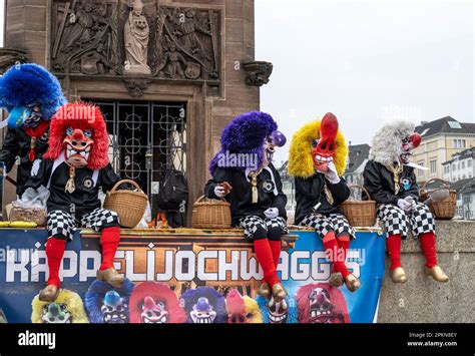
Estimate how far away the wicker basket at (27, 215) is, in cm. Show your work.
Edges: (9, 213), (46, 218)
True size ≈ 34.7 cm
Apparent size = √((46 - 9)² + (218 - 213)²) = 37 px
Focal length ≈ 750 px
Distance from the camera = focal length · true size / apparent size = 750 · 34.7 / 37 = 703.4 cm
